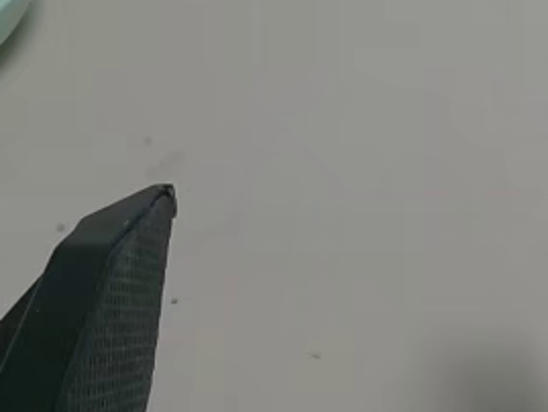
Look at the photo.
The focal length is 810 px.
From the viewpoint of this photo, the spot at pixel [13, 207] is 20.7 centimetres away.
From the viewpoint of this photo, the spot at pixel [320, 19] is 26.5 centimetres away.
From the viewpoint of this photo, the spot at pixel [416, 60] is 24.3 centimetres away.
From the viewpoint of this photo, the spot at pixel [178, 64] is 25.1 centimetres away.
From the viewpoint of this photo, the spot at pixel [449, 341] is 16.6 centimetres away.
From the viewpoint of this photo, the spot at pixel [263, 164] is 21.3 centimetres away.
